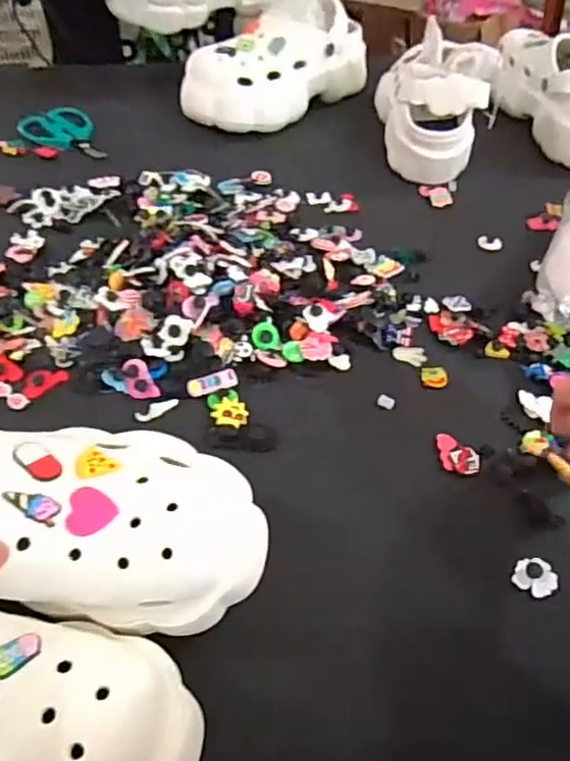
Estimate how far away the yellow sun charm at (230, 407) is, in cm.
50.4
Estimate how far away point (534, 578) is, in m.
0.42
